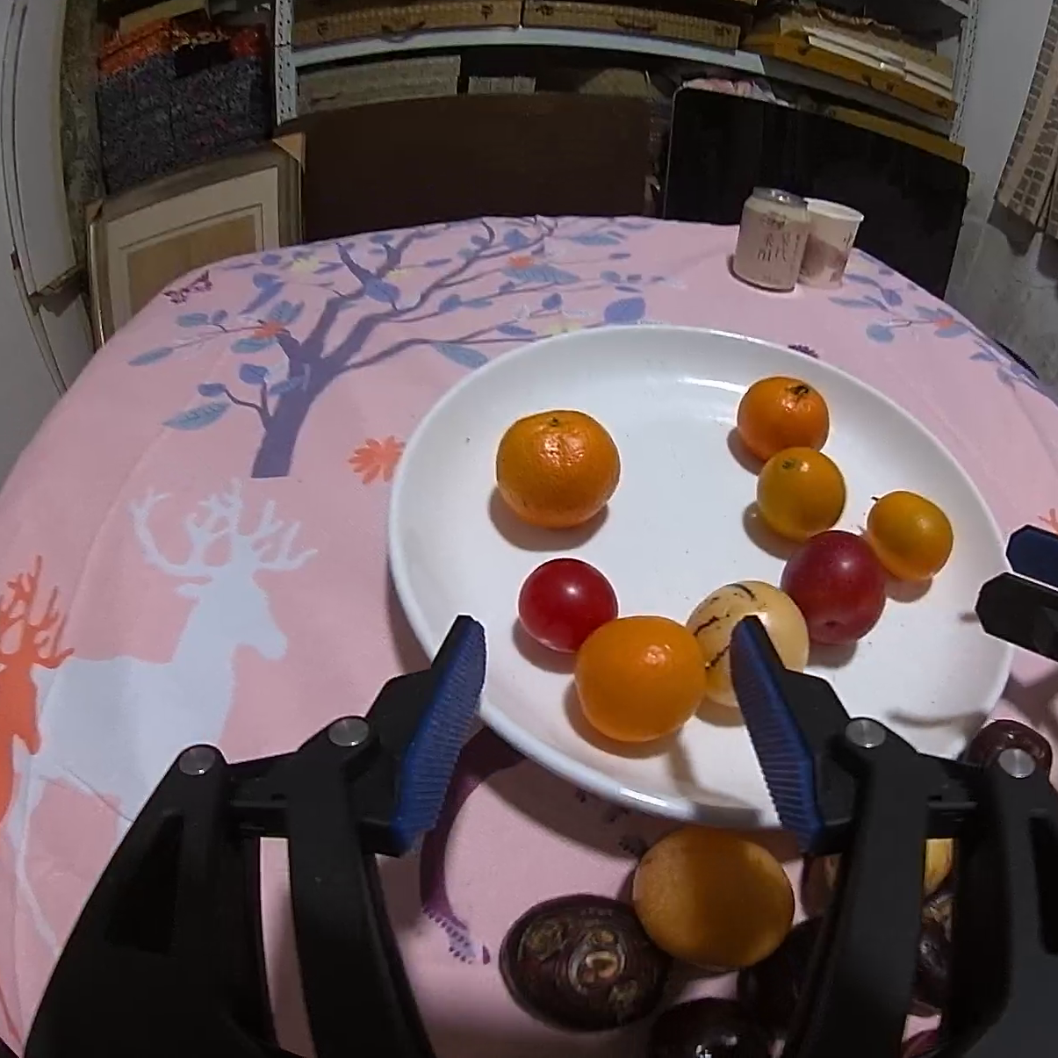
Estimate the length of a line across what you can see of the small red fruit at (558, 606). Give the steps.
Actual span ≈ 2.9 cm
Edges: (528, 634), (599, 571)
Span in pixels = sqrt((599 - 528)^2 + (634 - 571)^2) = 95 px
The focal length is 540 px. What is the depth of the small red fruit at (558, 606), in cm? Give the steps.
Depth = focal length * actual span / span in pixels = 540 * 2.9 / 95 = 16.5 cm
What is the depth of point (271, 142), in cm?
86.7
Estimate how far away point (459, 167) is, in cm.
105.2
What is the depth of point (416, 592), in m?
0.15
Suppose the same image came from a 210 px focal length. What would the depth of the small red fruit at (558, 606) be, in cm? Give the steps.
Depth = focal length * actual span / span in pixels = 210 * 2.9 / 95 = 6.4 cm
